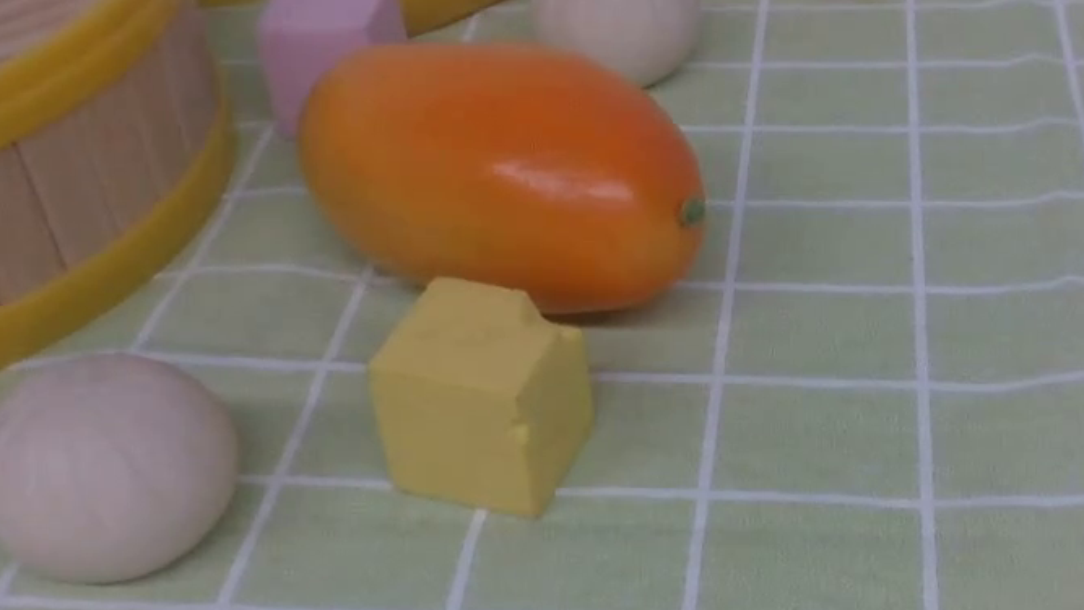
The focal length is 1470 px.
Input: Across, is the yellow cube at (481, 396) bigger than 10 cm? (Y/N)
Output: N.
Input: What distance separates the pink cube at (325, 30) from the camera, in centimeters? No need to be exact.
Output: 42
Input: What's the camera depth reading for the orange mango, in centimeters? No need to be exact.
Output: 34
